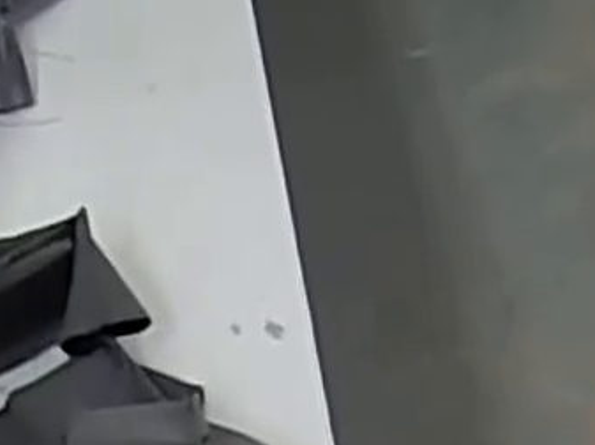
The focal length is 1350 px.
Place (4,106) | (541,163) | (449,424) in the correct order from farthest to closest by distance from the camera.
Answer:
(541,163) > (449,424) > (4,106)

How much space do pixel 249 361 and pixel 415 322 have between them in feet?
3.12

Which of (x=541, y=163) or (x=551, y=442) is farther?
(x=541, y=163)

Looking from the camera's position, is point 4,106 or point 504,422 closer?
point 4,106

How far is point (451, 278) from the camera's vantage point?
1554 mm

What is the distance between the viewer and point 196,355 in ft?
1.89

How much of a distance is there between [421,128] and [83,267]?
1192mm

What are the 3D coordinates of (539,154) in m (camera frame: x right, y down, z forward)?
(0.308, -0.087, 1.742)

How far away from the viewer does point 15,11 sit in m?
0.73

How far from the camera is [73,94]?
27.55 inches

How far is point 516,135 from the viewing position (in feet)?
5.78

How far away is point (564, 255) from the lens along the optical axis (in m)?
1.62

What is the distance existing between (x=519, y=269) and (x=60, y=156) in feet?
3.27

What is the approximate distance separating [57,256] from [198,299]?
0.19 meters

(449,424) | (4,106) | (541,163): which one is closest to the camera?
(4,106)

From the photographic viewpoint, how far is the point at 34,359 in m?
0.56

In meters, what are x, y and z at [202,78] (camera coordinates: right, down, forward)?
(-0.050, -0.076, 0.711)

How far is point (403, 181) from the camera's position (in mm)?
1648

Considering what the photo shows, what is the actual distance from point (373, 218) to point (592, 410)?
0.32 m

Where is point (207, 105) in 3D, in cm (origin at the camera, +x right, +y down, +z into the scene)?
(-4.7, -6.1, 70.5)

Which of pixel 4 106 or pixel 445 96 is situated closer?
pixel 4 106

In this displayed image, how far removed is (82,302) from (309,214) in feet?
3.32

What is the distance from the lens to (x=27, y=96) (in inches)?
27.05
